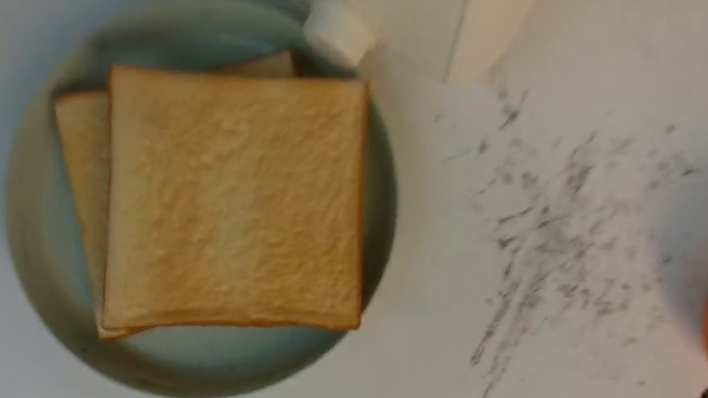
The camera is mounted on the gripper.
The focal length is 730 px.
Input: i wonder if the toast at <237, 184> is wider than 0.27 m
Output: No
